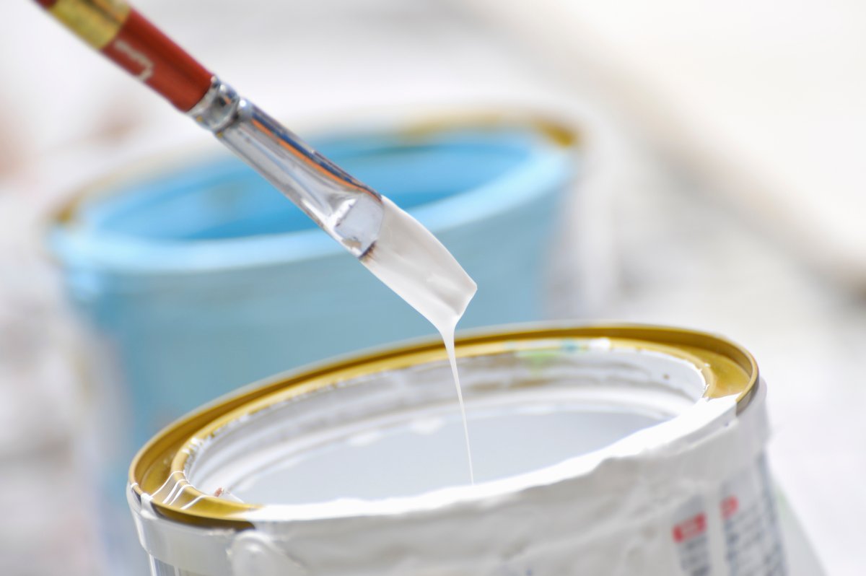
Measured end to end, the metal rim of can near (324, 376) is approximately 3.5 inches.
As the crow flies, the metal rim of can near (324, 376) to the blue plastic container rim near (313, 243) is 5.1 inches.
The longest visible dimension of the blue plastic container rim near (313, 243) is 4.9 inches.
